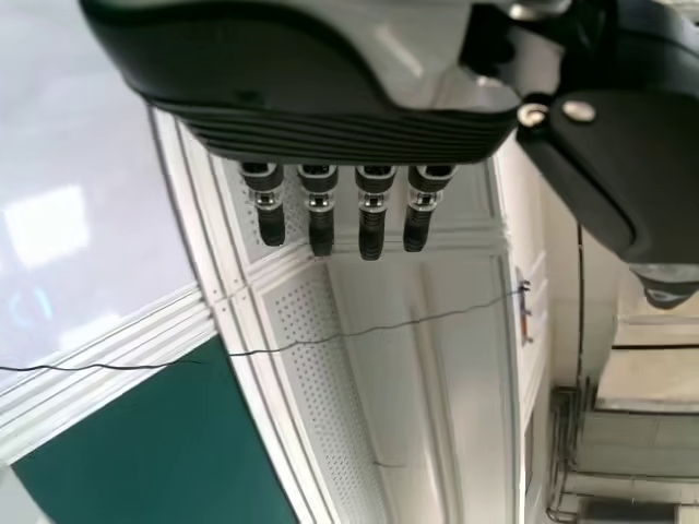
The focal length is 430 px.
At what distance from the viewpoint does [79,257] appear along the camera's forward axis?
1.864ft

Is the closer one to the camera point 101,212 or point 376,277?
point 101,212

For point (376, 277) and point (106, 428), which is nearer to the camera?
point (106, 428)

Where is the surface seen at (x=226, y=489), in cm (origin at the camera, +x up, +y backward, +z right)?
(-48.5, -77.0, -26.9)

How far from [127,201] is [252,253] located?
0.973 ft

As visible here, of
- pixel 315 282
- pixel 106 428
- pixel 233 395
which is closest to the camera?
pixel 106 428

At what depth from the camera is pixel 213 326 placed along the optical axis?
78.5 centimetres

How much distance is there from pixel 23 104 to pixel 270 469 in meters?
0.865

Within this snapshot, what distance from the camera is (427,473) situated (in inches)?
47.39

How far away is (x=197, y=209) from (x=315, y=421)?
23.94 inches

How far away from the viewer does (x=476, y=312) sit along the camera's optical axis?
3.190 feet

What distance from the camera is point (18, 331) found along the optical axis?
0.473 meters

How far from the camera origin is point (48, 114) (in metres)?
0.526

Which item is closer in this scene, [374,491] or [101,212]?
[101,212]

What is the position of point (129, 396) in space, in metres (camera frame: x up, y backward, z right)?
(-0.236, -0.615, -0.373)

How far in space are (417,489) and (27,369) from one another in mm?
1174

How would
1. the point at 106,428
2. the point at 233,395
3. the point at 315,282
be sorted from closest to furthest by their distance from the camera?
the point at 106,428 → the point at 233,395 → the point at 315,282

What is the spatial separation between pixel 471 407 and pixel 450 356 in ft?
0.534

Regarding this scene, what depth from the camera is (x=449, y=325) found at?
3.331 ft

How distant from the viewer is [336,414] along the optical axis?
1.112m

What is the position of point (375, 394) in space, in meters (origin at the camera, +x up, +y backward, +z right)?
(-0.408, -1.185, 0.046)

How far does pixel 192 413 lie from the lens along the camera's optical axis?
2.377 ft

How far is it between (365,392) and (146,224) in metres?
0.788
